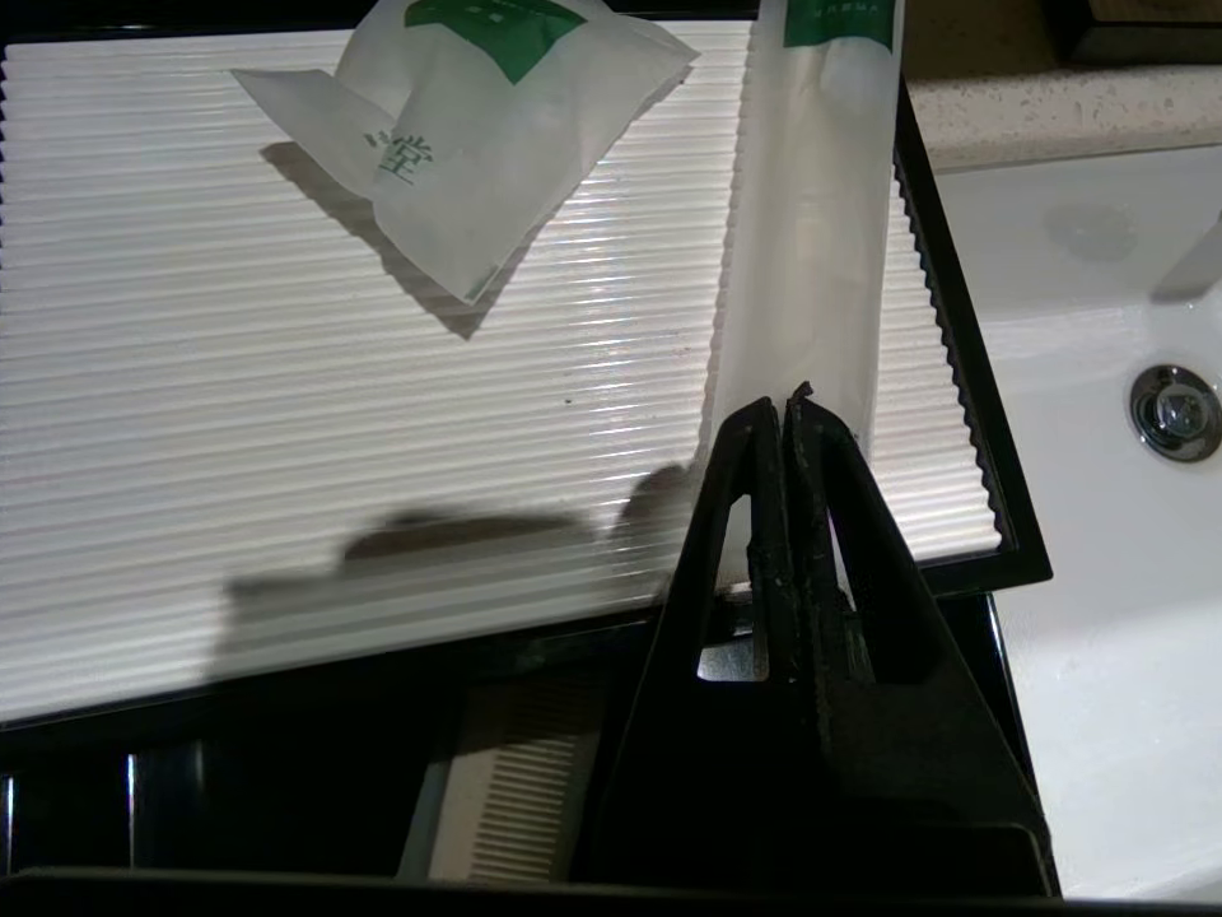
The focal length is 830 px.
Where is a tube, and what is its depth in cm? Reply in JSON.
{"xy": [807, 256], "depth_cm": 16.9}
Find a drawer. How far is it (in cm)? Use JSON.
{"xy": [215, 789], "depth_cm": 19.4}
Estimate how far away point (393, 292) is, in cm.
17.9
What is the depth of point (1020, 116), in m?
0.309
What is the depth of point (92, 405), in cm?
16.0
